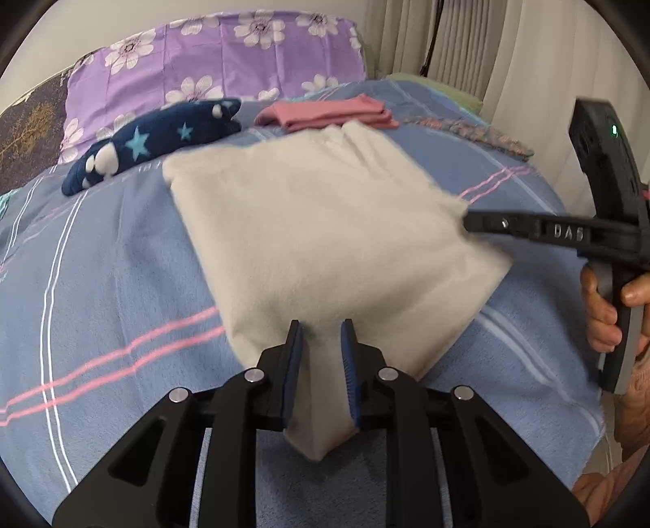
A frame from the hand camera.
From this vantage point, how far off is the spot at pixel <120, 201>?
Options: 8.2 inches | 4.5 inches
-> 8.2 inches
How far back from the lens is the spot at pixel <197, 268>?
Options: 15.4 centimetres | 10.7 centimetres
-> 15.4 centimetres
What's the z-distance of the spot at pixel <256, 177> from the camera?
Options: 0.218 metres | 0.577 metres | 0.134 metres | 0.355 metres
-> 0.218 metres
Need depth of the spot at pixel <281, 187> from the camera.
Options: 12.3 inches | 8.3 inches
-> 8.3 inches
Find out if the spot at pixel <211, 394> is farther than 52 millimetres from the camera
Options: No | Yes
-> Yes
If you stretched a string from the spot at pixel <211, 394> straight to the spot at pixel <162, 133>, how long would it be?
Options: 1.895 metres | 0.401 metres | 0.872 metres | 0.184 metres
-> 0.401 metres
